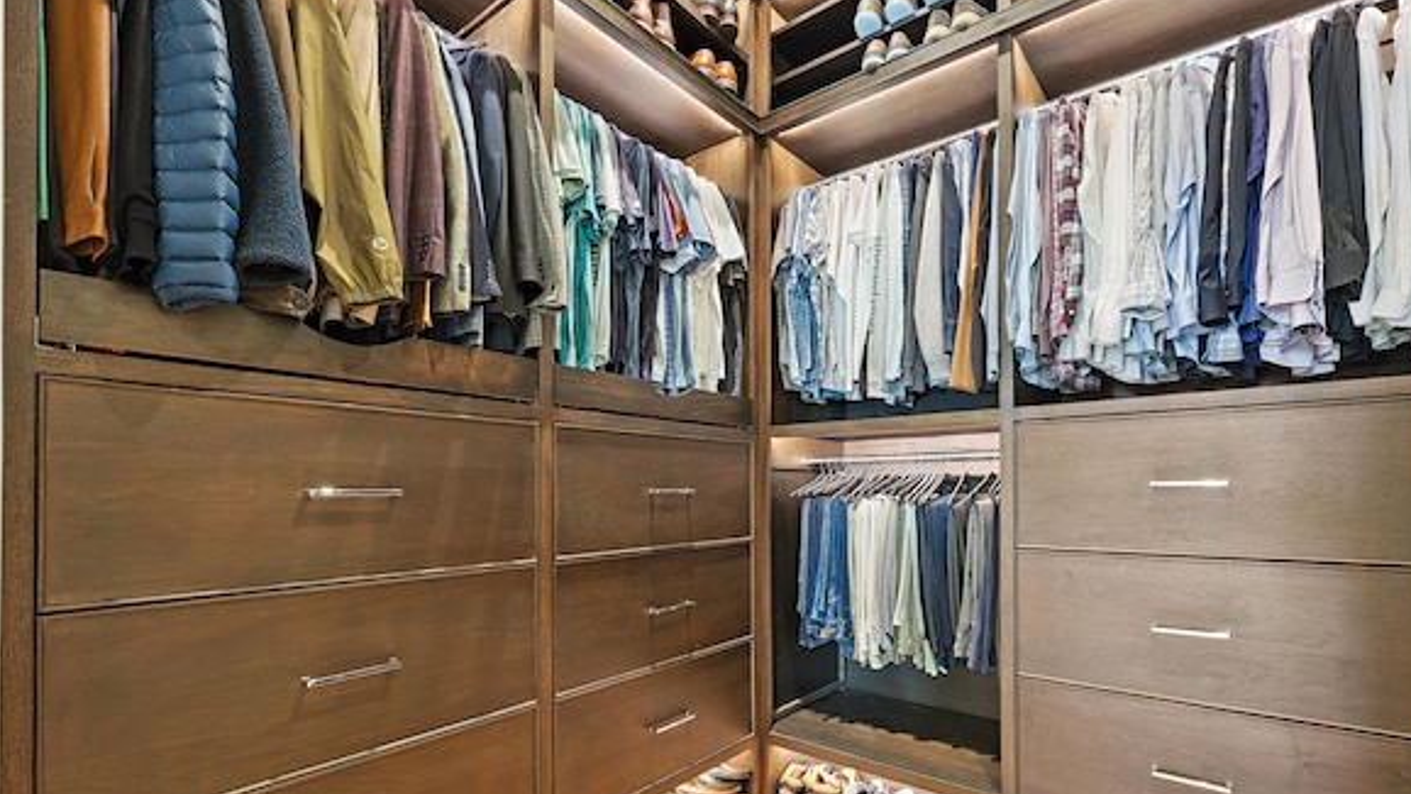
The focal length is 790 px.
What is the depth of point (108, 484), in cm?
98.2
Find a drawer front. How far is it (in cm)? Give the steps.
Pixel: (264, 492)
Edge pixels: (40, 502), (533, 492)
Span in the image = √((533 - 40)² + (502 - 492)²) = 493 px
True span ≈ 68.7 cm
Depth = focal length × true span / span in the image = 790 × 68.7 / 493 = 110.1 cm
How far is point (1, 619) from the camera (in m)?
0.912
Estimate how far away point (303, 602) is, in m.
1.138
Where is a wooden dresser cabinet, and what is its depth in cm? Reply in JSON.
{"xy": [1236, 636], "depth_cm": 133.2}
